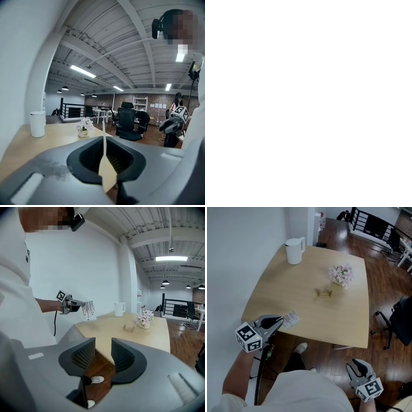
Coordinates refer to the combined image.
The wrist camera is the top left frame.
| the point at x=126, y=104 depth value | 63.6 in |
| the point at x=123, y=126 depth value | 56.7 in |
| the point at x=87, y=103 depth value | 211.9 in |
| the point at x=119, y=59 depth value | 83.3 in |
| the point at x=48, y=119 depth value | 94.7 in |
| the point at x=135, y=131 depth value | 54.7 in |
